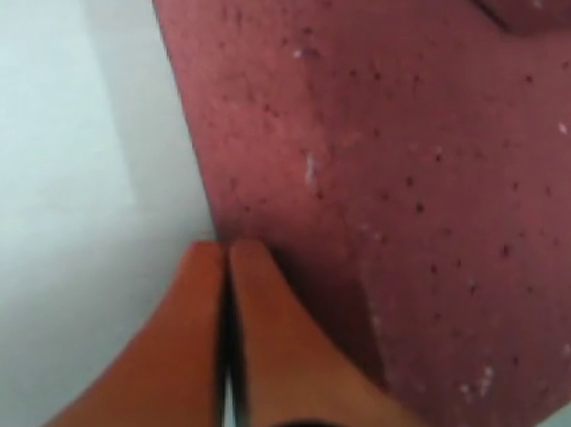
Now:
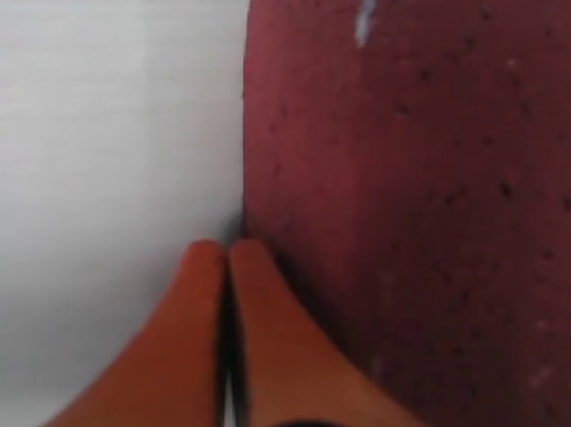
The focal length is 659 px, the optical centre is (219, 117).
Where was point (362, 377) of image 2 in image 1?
on the gripper
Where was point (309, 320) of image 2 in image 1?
on the gripper
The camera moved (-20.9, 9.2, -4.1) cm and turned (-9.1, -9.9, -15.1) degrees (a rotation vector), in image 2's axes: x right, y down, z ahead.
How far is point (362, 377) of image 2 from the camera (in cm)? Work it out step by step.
Same point in image 1: it moves with the camera, so can't triangulate
Depth ≈ 7.5 cm
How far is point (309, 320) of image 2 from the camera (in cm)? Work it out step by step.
Same point in image 1: it moves with the camera, so can't triangulate
Depth ≈ 8.8 cm
